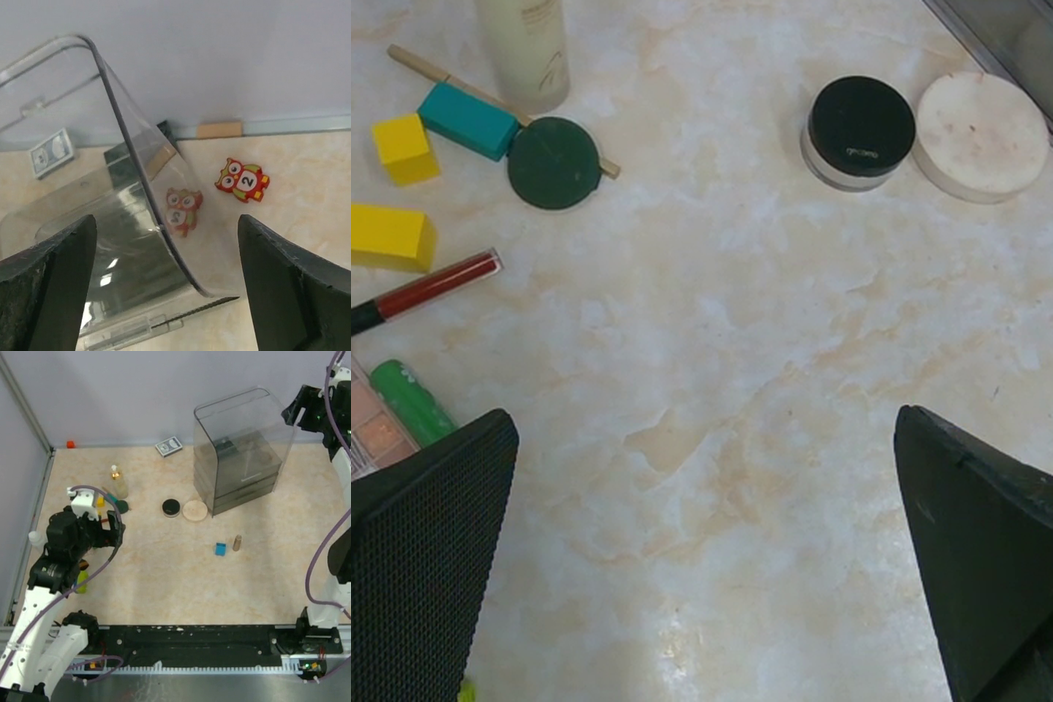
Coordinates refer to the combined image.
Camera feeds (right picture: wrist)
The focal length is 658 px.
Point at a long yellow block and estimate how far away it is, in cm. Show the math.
Location: (374, 234)
Opposite edges: (372, 261), (381, 207)
Apparent size = √((381 - 372)² + (261 - 207)²) = 55 px
True size ≈ 2.8 cm
Depth = focal length × true size / apparent size = 658 × 2.8 / 55 = 33.5 cm
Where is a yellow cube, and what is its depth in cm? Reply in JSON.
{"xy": [403, 146], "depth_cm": 34.3}
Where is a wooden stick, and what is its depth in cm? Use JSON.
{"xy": [423, 66], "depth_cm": 37.9}
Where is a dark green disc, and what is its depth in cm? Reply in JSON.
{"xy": [553, 163], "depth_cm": 36.7}
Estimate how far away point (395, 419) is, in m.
0.324
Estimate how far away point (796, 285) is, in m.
0.376
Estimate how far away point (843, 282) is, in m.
0.379
